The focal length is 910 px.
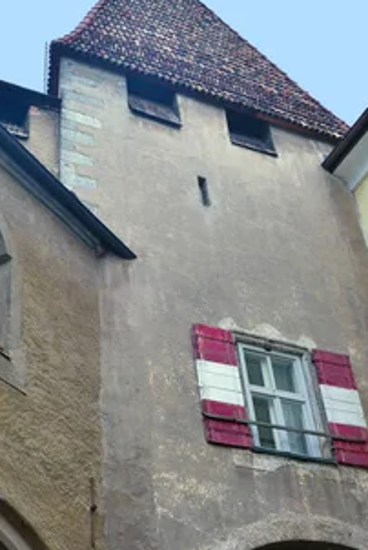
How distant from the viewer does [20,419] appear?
6778mm

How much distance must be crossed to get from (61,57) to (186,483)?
6011mm

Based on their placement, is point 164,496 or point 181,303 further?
point 181,303

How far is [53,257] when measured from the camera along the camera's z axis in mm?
8279

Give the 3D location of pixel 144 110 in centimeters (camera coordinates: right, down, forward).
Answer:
(-50, -208, 1147)

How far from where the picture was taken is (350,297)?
10771 mm

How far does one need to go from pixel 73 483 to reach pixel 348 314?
4.62 metres

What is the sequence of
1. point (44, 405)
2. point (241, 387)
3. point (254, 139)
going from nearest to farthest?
point (44, 405), point (241, 387), point (254, 139)

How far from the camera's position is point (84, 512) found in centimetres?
698

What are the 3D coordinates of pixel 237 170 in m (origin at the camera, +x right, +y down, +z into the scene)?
(0.66, -1.31, 11.41)

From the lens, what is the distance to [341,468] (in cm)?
879

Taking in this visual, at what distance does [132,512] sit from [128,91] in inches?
242

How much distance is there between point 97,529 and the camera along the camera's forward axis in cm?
704

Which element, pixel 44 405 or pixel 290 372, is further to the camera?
pixel 290 372

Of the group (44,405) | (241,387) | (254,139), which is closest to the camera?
(44,405)

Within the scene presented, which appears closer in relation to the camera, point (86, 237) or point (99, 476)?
point (99, 476)

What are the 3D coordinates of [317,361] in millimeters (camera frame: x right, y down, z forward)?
(1405, 914, 9671)

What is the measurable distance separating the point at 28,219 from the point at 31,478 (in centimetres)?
254

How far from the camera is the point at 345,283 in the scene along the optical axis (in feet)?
35.8

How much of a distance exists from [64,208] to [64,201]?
0.08m

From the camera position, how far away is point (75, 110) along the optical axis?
35.4 feet

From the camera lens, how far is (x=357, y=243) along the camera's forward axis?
1159 cm

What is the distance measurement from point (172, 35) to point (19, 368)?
354 inches
